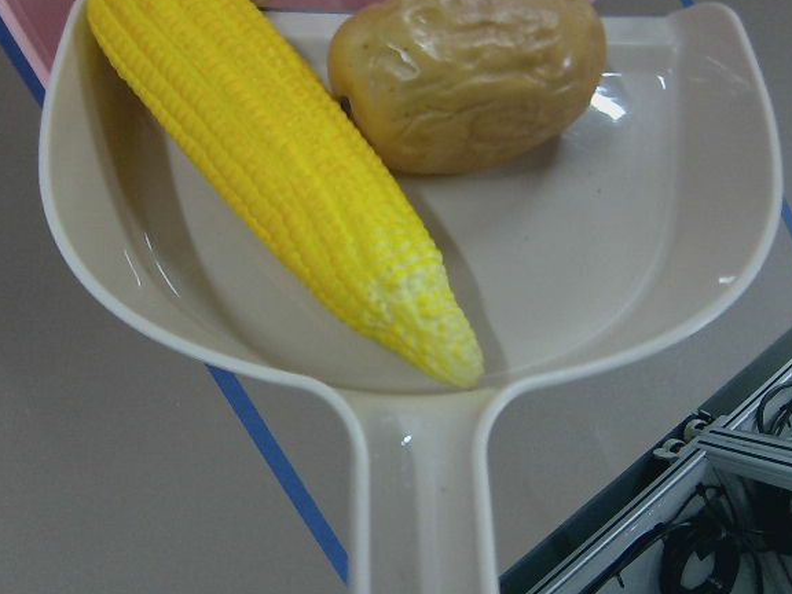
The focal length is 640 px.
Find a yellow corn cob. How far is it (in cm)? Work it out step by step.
Location: (271, 162)
Edge pixels: (236, 211), (345, 119)
Size in the image = √((345 - 236)² + (211 - 119)²) = 143 px
Physical size ≈ 4.0 cm
Distance = focal length · physical size / size in the image = 640 · 4.0 / 143 = 17.9 cm
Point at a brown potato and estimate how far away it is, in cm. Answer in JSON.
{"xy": [473, 69], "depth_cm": 17.7}
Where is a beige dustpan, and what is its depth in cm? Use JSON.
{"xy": [616, 301], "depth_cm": 20.1}
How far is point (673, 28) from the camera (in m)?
0.219
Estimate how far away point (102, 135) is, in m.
0.192
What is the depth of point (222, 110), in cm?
17.8
